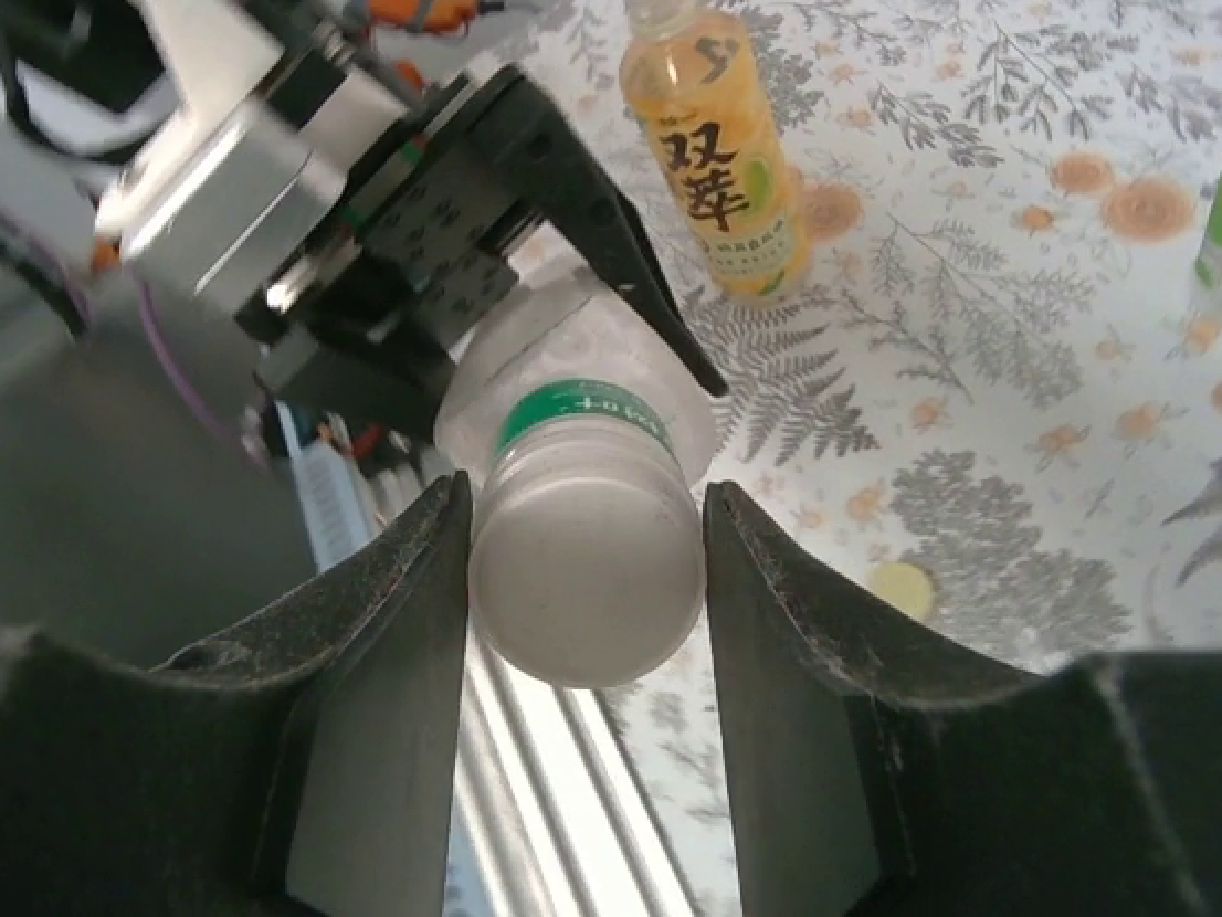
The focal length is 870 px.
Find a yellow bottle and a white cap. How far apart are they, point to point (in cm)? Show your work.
Yellow bottle: pixel (690, 78), depth ~ 38.1 cm
White cap: pixel (586, 551), depth ~ 13.6 cm
Gap in the image plane ~ 16.5 cm
Depth gap = 38.1 - 13.6 = 24.5 cm
Straight-line distance = sqrt(gap in the image plane**2 + depth gap**2) = sqrt(16.5**2 + 24.5**2) = 29.5 cm
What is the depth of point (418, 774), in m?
0.086
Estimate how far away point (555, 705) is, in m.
0.449
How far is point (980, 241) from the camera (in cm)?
48.7
